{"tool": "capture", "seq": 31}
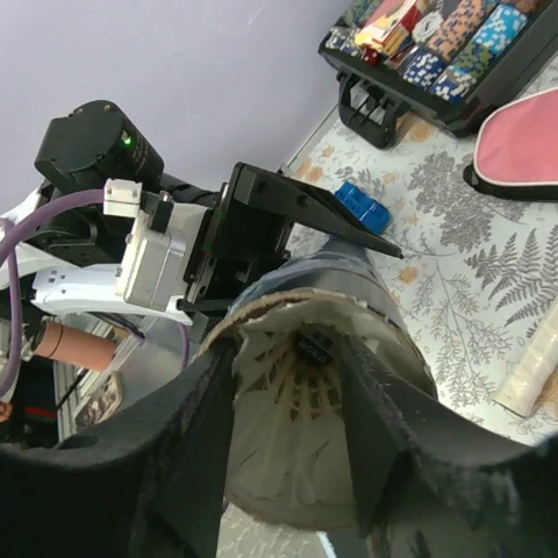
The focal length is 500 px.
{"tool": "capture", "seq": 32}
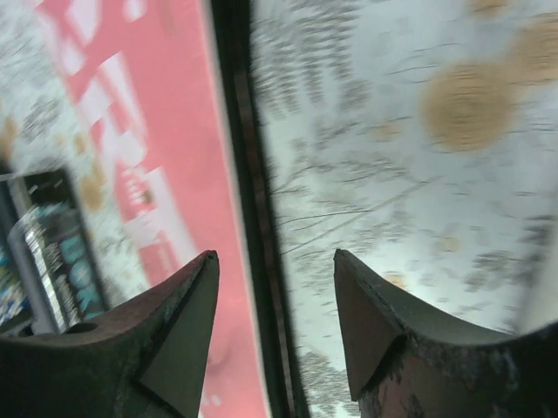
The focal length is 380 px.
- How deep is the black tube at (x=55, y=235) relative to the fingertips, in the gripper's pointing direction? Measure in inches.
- Looks like 5.9 inches.
